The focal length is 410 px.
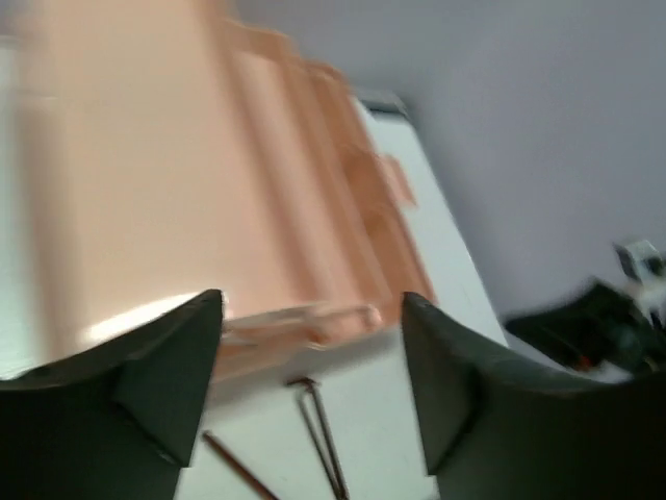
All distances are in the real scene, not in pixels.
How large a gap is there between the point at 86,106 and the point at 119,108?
23 mm

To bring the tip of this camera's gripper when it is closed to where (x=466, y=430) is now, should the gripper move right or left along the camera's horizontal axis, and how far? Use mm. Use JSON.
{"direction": "right", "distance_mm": 34}

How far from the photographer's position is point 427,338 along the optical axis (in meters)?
0.111

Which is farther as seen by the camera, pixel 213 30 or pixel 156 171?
pixel 213 30

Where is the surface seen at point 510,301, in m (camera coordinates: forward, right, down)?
(0.804, 0.366, 0.094)

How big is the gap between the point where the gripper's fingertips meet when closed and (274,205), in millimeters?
225

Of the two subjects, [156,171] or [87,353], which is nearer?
[87,353]

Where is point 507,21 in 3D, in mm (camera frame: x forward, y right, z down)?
(756, 341, -435)

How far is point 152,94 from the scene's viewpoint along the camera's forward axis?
1.154 ft

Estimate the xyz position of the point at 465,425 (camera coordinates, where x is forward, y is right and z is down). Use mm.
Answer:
(81, 28, 34)

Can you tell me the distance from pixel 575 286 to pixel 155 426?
30.42 inches

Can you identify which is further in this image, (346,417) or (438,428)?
(346,417)

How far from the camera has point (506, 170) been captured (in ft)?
2.580

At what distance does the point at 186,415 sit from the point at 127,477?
0.103 feet

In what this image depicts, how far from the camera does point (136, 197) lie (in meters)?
0.309

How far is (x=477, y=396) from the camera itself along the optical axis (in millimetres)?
75

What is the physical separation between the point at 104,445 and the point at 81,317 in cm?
21.4

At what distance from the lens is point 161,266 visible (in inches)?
11.75

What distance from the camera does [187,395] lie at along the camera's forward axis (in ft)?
0.375

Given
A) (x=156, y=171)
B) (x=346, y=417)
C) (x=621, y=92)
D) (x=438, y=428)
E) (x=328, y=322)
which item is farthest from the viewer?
(x=621, y=92)

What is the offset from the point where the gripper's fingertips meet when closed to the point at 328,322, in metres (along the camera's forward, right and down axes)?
(0.269, 0.009, 0.053)

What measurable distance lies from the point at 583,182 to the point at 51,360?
2.589 feet

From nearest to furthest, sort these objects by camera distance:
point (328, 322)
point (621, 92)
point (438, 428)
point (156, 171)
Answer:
point (438, 428), point (156, 171), point (328, 322), point (621, 92)

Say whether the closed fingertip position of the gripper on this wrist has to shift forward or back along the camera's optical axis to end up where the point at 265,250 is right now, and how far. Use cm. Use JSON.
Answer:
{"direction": "forward", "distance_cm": 19.8}

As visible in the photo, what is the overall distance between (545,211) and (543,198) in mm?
25

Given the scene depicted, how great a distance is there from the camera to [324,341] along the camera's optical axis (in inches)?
17.29

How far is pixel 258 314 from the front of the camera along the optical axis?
0.986 ft
